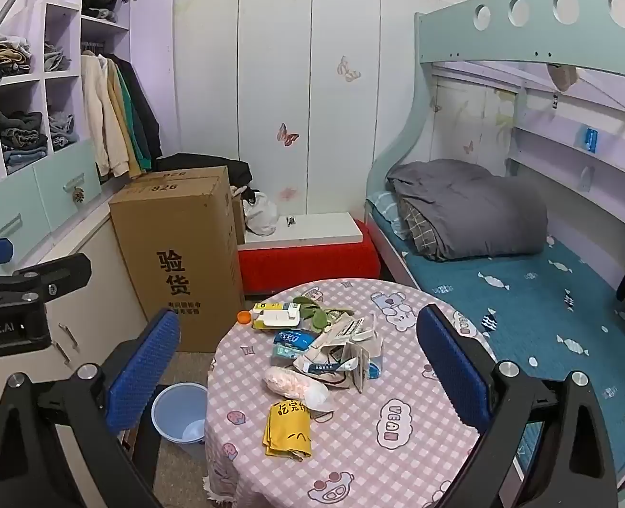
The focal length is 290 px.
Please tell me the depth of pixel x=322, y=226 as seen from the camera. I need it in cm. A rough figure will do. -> 165 cm.
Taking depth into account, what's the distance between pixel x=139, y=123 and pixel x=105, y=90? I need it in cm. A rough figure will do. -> The distance is about 23 cm.
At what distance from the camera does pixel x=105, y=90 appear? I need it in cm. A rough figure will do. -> Somewhere near 84 cm.
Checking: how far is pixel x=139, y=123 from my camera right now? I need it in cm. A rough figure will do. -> About 103 cm.
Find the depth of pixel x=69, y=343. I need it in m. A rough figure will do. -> I'd say 0.64 m.
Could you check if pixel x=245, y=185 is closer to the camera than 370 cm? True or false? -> true
